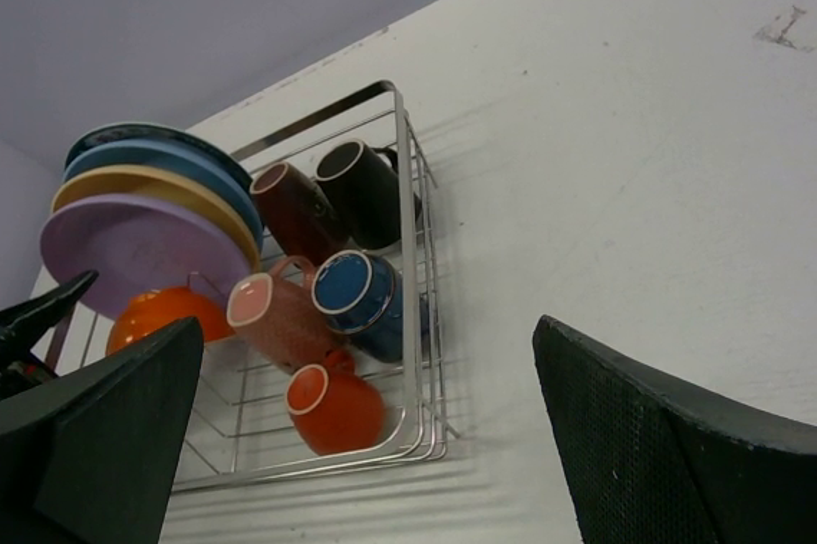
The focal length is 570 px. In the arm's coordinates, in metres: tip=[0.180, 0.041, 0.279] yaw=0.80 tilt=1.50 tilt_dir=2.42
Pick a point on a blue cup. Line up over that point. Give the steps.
Blue cup: pixel (355, 286)
Where the gripper would land: (609, 494)
Offset right in the image: about -0.116 m
Offset up in the image: about 0.128 m
Image right, in the arm's axes = (cos(yaw), sin(yaw)) = (cos(0.80), sin(0.80)) = (0.697, 0.717)
Image up, in the arm's axes = (-sin(yaw), cos(yaw)) = (-0.717, 0.697)
Move = offset right * image right + offset up * image up = -0.116 * (0.697, 0.717) + 0.128 * (-0.717, 0.697) = (-0.173, 0.006) m
New position = tip + move = (0.180, 0.041) + (-0.173, 0.006) = (0.007, 0.047) m
Length of the move = sqrt((-0.173)^2 + 0.006^2) = 0.173 m
Lined up before moving (within 0.02 m)? 0.173 >= 0.02, so no
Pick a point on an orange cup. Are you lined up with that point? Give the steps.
Orange cup: pixel (336, 409)
Where the gripper would land: (609, 494)
Offset right in the image: about -0.150 m
Offset up in the image: about 0.057 m
Image right, in the arm's axes = (cos(yaw), sin(yaw)) = (cos(0.80), sin(0.80)) = (0.697, 0.717)
Image up, in the arm's axes = (-sin(yaw), cos(yaw)) = (-0.717, 0.697)
Move = offset right * image right + offset up * image up = -0.150 * (0.697, 0.717) + 0.057 * (-0.717, 0.697) = (-0.145, -0.068) m
New position = tip + move = (0.180, 0.041) + (-0.145, -0.068) = (0.035, -0.027) m
Length of the move = sqrt((-0.145)^2 + (-0.068)^2) = 0.160 m
Lined up (within 0.02 m)? 0.160 >= 0.02, so no
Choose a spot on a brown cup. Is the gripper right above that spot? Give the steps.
Brown cup: pixel (305, 226)
Where the gripper would land: (609, 494)
Offset right in the image: about -0.189 m
Offset up in the image: about 0.226 m
Image right, in the arm's axes = (cos(yaw), sin(yaw)) = (cos(0.80), sin(0.80)) = (0.697, 0.717)
Image up, in the arm's axes = (-sin(yaw), cos(yaw)) = (-0.717, 0.697)
Move = offset right * image right + offset up * image up = -0.189 * (0.697, 0.717) + 0.226 * (-0.717, 0.697) = (-0.294, 0.022) m
New position = tip + move = (0.180, 0.041) + (-0.294, 0.022) = (-0.114, 0.063) m
Length of the move = sqrt((-0.294)^2 + 0.022^2) = 0.295 m
Lined up (within 0.02 m)? 0.295 >= 0.02, so no
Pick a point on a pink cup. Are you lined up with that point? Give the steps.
Pink cup: pixel (273, 315)
Where the gripper would land: (609, 494)
Offset right in the image: about -0.183 m
Offset up in the image: about 0.122 m
Image right, in the arm's axes = (cos(yaw), sin(yaw)) = (cos(0.80), sin(0.80)) = (0.697, 0.717)
Image up, in the arm's axes = (-sin(yaw), cos(yaw)) = (-0.717, 0.697)
Move = offset right * image right + offset up * image up = -0.183 * (0.697, 0.717) + 0.122 * (-0.717, 0.697) = (-0.215, -0.046) m
New position = tip + move = (0.180, 0.041) + (-0.215, -0.046) = (-0.035, -0.005) m
Length of the move = sqrt((-0.215)^2 + (-0.046)^2) = 0.220 m
Lined up (within 0.02 m)? 0.220 >= 0.02, so no
